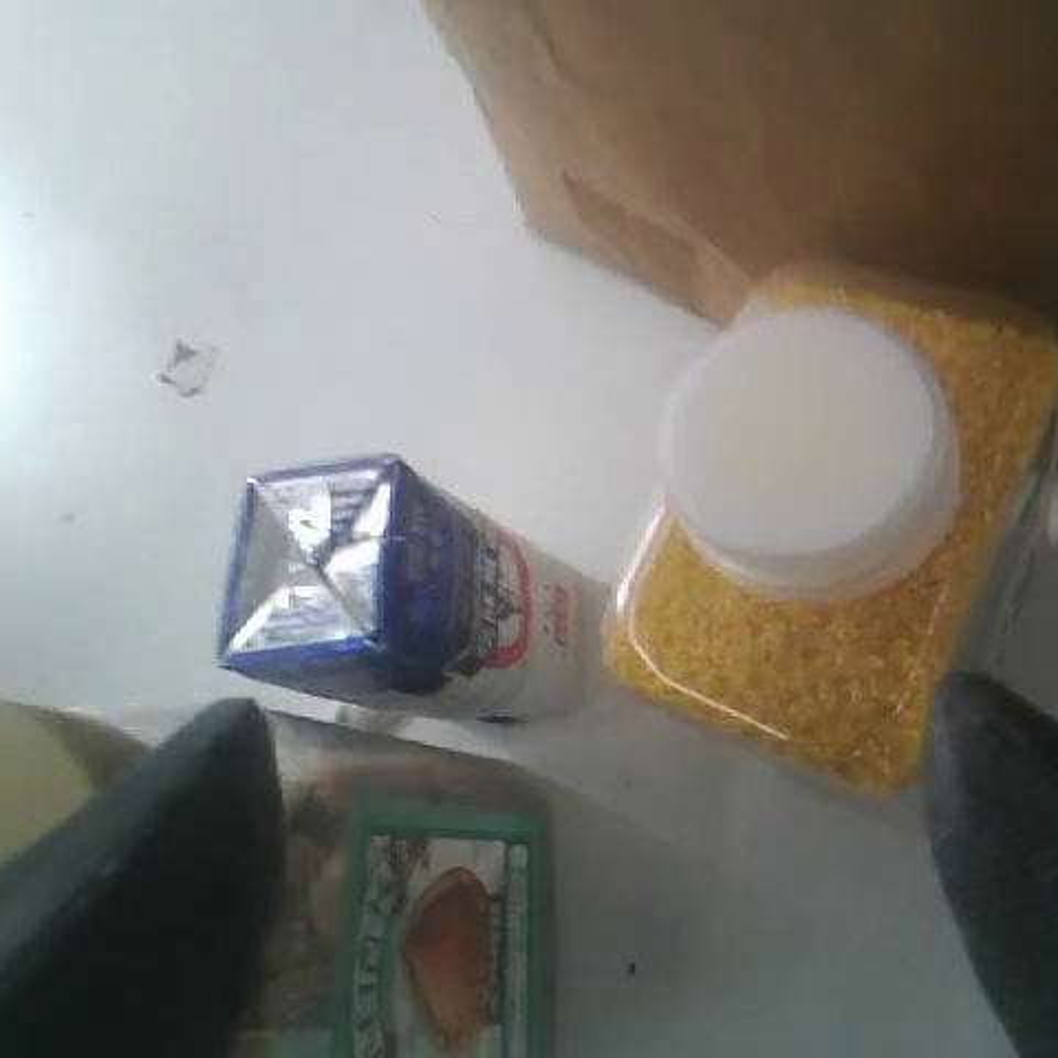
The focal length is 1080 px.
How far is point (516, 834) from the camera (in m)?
0.27
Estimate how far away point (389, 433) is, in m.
0.36
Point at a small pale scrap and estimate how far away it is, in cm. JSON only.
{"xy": [192, 362], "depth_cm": 40.6}
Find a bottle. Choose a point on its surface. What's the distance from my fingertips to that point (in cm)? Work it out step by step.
Where the fingertips would meet: at (594, 785), depth ~ 12.0 cm
Bottle: at (843, 530), depth ~ 15.0 cm
Forward = object depth - fingertip depth = 15.0 - 12.0 = 3.0 cm
Right of the fingertips ~ 3.5 cm
Down from the fingertips ~ -2.7 cm
Distance = sqrt(forward**2 + right**2 + down**2) = sqrt(3.0**2 + 3.5**2 + (-2.7)**2) = 5.3 cm
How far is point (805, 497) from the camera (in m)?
0.15
